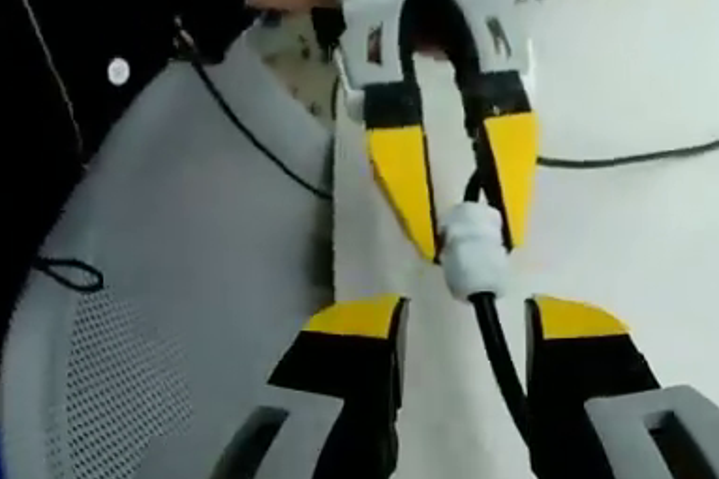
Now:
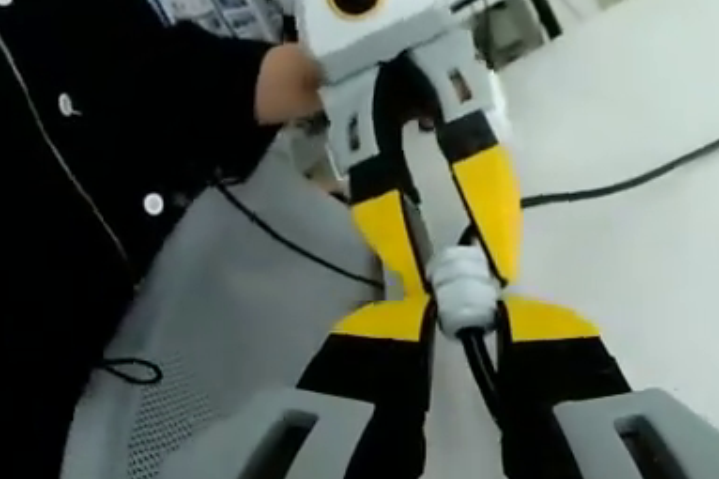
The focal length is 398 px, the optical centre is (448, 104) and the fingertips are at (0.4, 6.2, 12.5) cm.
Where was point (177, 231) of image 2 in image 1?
[137, 103]
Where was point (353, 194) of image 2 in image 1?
[367, 116]
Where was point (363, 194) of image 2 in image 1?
[381, 120]
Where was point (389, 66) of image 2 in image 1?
out of view
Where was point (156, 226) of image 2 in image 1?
[117, 95]
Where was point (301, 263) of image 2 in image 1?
[256, 159]
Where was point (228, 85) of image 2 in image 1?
out of view
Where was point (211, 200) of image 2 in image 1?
[181, 75]
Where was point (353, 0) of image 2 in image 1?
out of view
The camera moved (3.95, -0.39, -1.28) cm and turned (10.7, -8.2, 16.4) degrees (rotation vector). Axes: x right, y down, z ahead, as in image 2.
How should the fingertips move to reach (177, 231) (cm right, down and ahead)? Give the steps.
Same point in image 1: (137, 103)
Lens distortion: large, but it mostly cancels out here
Corrected for the turn = (137, 103) rotated by (-10.7, 8.2, -16.4) degrees = (232, 250)
Shift in x = 232 - 177 = 55 px
Pixels from centre = 232 - 448 = -216 px
Depth = (focal length × move right - pixels from centre × move ahead) / shift = (398 × 3.95 - (-216) × (-1.28)) / 55 = (1572.1 - 276.48) / 55 = 1295.62 / 55 = 23.6 cm
Right of the camera ≈ -20.2 cm
Down from the camera ≈ 9.5 cm
Offset = (right, down, depth) - fingertips = (-20.2, 9.5, 23.6) - (0.4, 6.2, 12.5) = (-20.6, 3.3, 11.1) cm
If I closed now, would that point be between the fingertips? no
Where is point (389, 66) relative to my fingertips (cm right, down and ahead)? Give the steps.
Same point in image 1: out of view, so can't triangulate
Estimated depth ≈ 21.4 cm
Right of the camera = (x - centre x) × depth / focal length = (389 - 448) × 21.4 / 398 = -3.2 cm
Down from the camera = (y - centre y) × depth / focal length = (66 - 104) × 21.4 / 398 = -2.0 cm
Offset = (right, down, depth) - fingertips = (-3.2, -2.0, 21.4) - (0.4, 6.2, 12.5) = (-3.6, -8.2, 8.9) cm
If I closed now, would that point be between the fingertips? no
